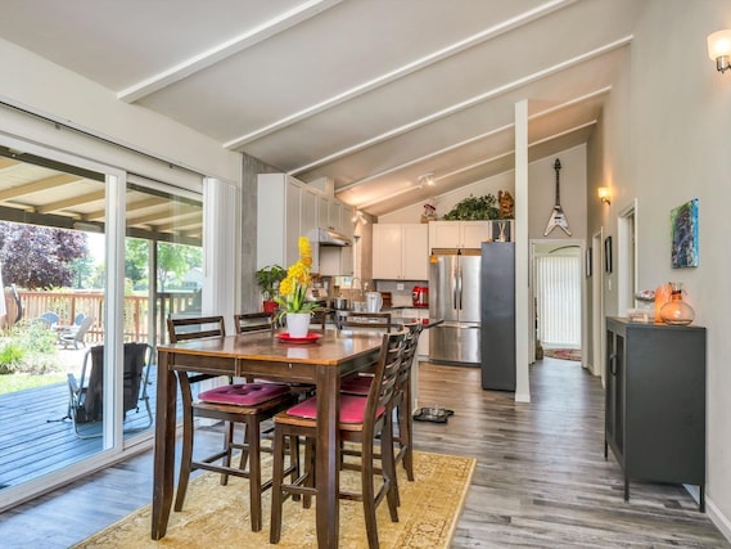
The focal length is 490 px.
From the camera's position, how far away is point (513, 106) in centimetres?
527

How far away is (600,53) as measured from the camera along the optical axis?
4.61 meters

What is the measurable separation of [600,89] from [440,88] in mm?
2299

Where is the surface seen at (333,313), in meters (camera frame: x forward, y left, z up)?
(5.90, 0.39, -0.46)

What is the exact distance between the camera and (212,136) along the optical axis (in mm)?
4128

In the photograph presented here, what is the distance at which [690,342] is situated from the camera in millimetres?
2722

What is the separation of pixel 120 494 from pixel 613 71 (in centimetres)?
575

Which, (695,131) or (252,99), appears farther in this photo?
(252,99)

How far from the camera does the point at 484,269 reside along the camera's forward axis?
5.78m

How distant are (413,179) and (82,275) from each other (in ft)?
16.2

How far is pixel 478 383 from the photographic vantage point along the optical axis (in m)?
6.11

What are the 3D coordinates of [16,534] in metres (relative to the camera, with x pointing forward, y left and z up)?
(2.37, 1.69, -1.25)

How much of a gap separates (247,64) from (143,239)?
58.8 inches

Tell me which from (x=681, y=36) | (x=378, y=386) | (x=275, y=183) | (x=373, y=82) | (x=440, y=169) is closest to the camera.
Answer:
(x=378, y=386)

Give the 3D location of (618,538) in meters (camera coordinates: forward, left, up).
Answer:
(2.38, -1.22, -1.27)

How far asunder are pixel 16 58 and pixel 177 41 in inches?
32.2

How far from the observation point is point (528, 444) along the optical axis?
3772mm

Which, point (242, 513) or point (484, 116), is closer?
point (242, 513)

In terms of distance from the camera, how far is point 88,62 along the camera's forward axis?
2.81 metres

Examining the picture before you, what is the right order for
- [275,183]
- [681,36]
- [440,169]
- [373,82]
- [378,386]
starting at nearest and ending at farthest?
[378,386] → [681,36] → [373,82] → [275,183] → [440,169]

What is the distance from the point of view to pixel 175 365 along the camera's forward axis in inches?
93.7

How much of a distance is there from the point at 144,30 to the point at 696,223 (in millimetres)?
3259

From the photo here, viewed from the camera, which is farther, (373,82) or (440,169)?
(440,169)
